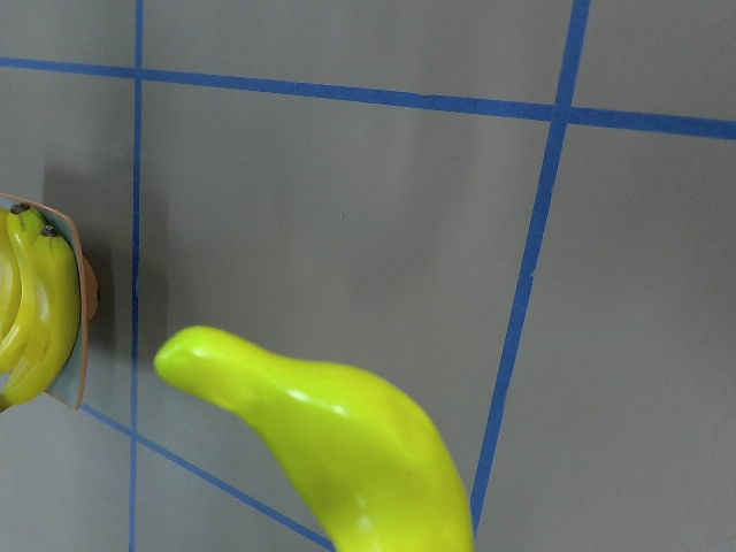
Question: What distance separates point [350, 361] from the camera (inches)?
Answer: Roughly 17.6 inches.

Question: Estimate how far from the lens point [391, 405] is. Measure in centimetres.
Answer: Approximately 17.1 centimetres.

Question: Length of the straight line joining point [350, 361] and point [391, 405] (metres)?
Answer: About 0.278 metres.

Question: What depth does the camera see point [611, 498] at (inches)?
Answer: Roughly 14.1 inches.

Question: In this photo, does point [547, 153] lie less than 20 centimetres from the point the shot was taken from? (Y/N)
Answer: N

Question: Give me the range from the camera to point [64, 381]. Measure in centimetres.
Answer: Around 56.9 centimetres.

